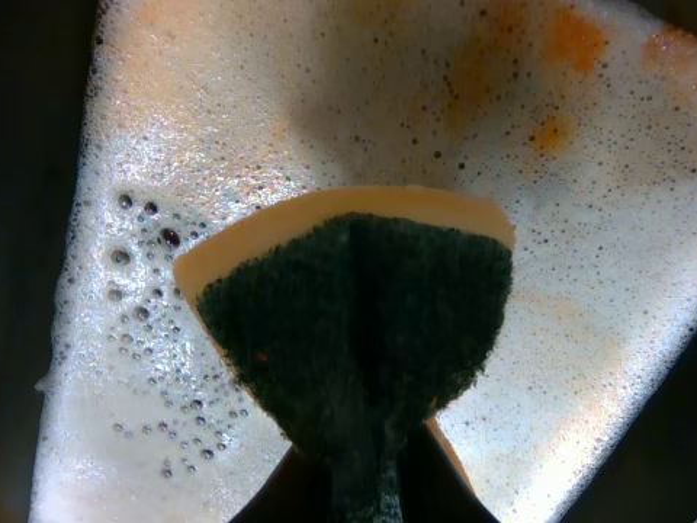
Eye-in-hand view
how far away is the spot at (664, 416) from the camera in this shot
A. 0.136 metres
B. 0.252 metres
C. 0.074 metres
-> A
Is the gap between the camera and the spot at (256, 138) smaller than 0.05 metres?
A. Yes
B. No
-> B
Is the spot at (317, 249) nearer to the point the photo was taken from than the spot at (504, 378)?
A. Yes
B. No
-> A
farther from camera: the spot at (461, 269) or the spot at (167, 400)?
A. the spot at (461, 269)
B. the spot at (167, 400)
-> B
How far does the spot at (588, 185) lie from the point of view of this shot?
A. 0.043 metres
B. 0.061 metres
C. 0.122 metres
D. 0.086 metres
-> C
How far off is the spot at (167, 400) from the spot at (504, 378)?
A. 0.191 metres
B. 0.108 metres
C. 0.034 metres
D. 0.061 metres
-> B
